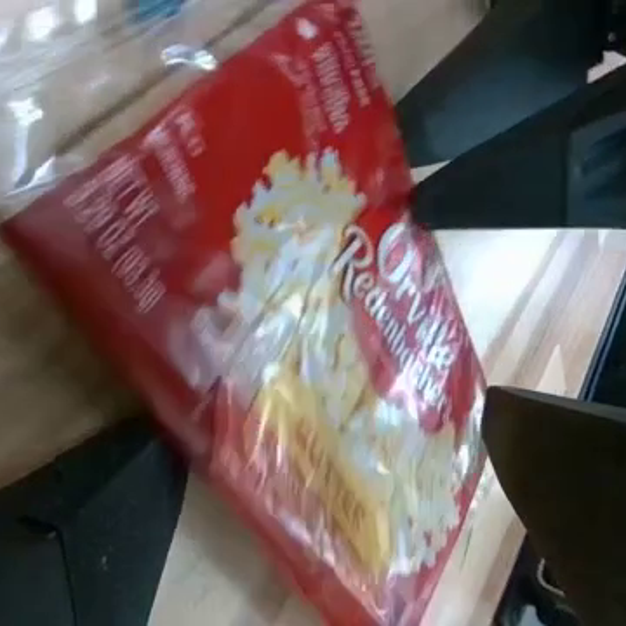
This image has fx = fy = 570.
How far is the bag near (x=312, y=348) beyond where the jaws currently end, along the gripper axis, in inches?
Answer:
0.4
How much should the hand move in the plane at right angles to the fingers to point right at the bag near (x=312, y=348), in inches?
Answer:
0.2 left, 0.4 up
